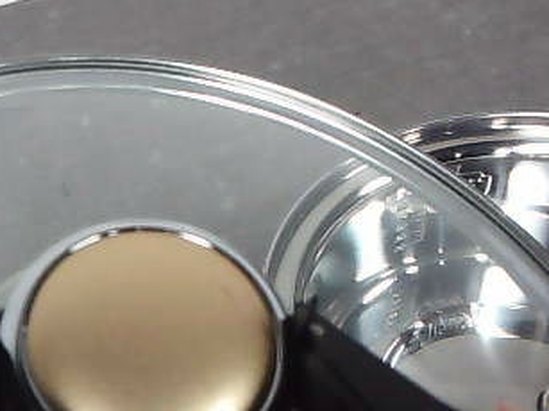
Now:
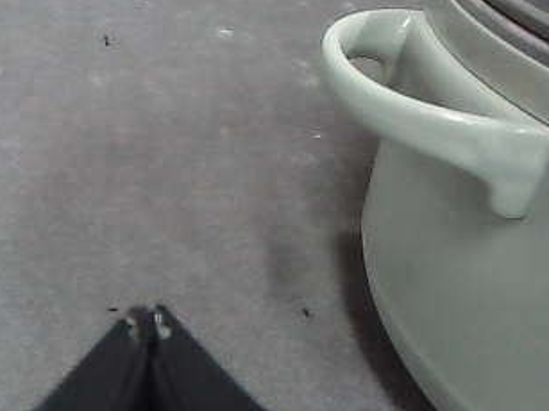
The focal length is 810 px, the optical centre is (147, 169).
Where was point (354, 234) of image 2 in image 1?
hidden
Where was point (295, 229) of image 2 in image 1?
hidden
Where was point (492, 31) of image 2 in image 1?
out of view
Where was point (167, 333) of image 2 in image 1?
on the gripper
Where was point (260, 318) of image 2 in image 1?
out of view
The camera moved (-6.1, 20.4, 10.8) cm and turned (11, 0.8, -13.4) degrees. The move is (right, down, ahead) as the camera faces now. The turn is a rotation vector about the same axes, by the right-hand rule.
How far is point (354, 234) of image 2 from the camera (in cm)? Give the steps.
In image 1: hidden, so can't triangulate
Estimated depth ≈ 34.9 cm
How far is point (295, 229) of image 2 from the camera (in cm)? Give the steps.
In image 1: hidden, so can't triangulate
Estimated depth ≈ 35.2 cm
